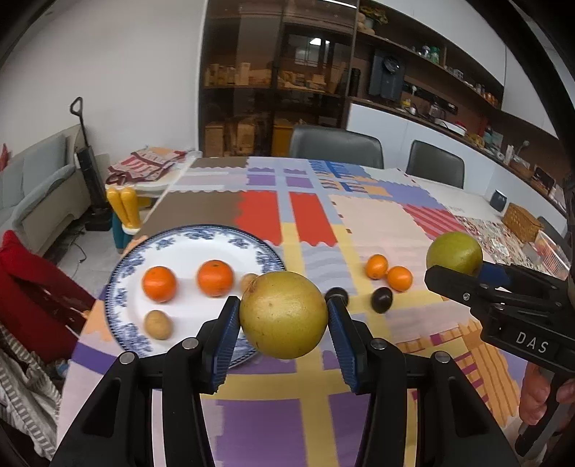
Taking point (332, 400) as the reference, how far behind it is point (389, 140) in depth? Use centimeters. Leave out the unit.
100.4
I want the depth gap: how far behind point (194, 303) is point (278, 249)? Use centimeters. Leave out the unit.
9.6
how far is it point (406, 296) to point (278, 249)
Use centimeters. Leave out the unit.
18.8
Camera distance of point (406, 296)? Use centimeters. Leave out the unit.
25.8
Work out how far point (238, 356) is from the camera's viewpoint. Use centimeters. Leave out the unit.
16.5
